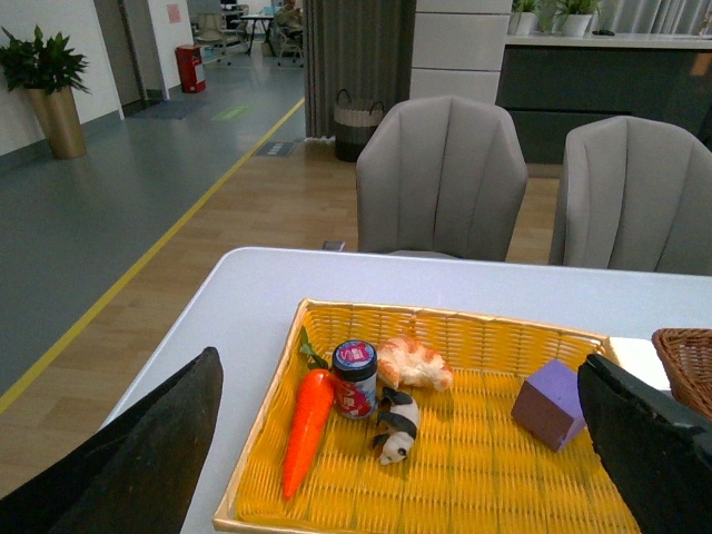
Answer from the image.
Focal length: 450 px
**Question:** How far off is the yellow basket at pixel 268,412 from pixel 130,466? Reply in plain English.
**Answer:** Around 37.6 cm, point to point.

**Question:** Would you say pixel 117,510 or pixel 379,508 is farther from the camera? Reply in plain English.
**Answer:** The more distant is pixel 379,508.

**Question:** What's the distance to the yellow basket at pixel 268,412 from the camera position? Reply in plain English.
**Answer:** Somewhere near 42.5 cm.

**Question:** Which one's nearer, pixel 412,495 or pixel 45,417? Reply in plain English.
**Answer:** Pixel 412,495 is closest.

